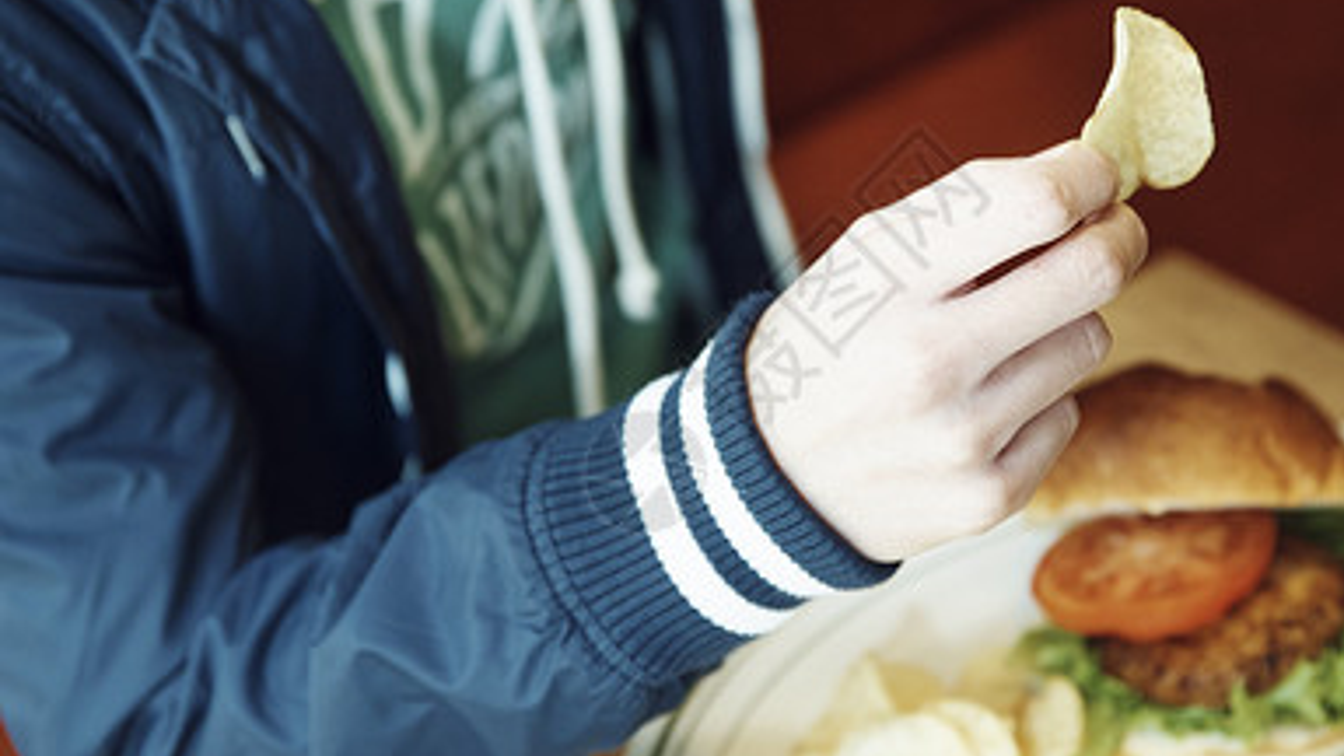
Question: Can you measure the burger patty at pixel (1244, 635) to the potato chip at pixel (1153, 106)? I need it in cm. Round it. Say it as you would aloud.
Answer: twenty-two centimetres

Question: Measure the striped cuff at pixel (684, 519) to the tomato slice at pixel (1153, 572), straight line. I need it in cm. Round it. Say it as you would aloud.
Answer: nineteen centimetres

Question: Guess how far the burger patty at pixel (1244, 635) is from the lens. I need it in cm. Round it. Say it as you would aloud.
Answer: ninety-one centimetres

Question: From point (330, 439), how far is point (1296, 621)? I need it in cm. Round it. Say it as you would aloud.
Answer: thirty-seven centimetres

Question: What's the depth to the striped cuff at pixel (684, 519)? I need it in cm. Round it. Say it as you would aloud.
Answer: eighty centimetres

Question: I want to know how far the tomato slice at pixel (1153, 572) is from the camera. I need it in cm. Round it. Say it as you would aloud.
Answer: ninety-one centimetres

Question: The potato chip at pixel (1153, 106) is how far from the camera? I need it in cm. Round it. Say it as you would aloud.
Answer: seventy-six centimetres

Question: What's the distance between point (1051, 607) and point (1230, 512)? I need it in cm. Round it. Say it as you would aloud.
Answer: seven centimetres

